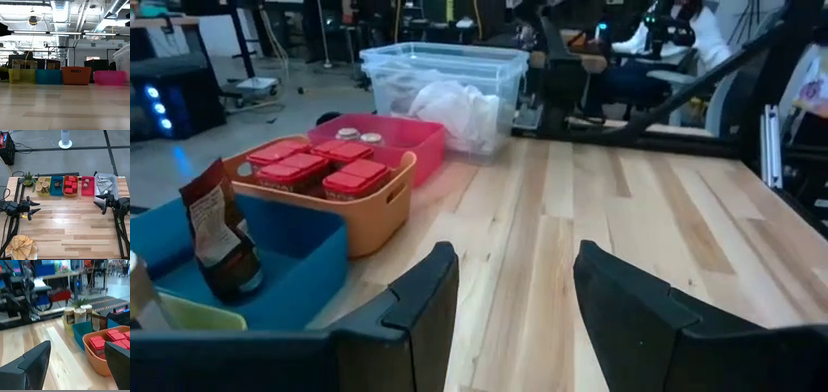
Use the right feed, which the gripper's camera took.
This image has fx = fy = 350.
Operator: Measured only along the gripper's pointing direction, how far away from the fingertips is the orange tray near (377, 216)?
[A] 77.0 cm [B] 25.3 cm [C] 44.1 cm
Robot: [B] 25.3 cm
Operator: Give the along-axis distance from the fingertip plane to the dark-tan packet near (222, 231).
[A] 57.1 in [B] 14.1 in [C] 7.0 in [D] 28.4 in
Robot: [C] 7.0 in
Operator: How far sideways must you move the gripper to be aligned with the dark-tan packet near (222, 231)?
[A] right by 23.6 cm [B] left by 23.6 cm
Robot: [B] left by 23.6 cm
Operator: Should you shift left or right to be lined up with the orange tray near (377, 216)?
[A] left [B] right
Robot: [A] left
